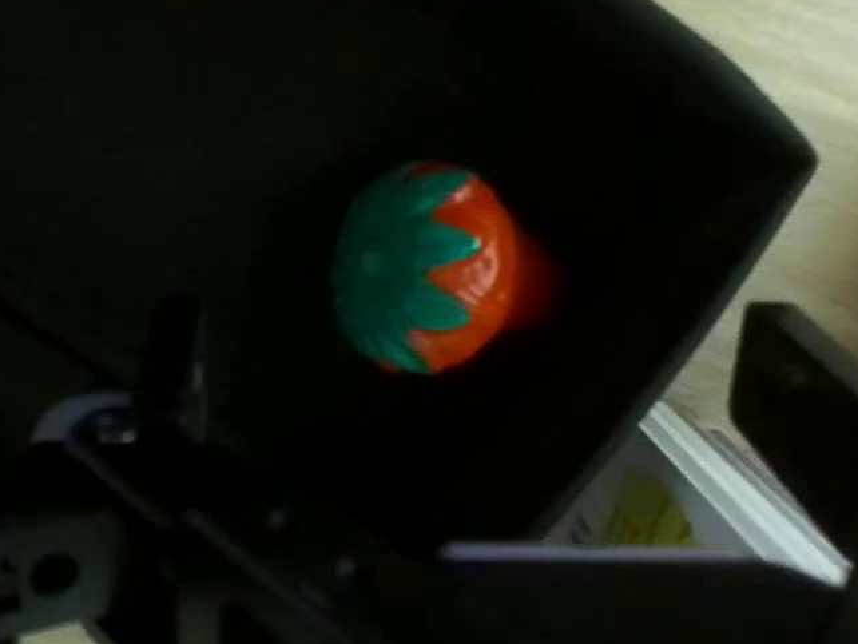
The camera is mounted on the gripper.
Jaw opening for the strawberry plush (centimetres)? Tell me briefly.
4.5 cm
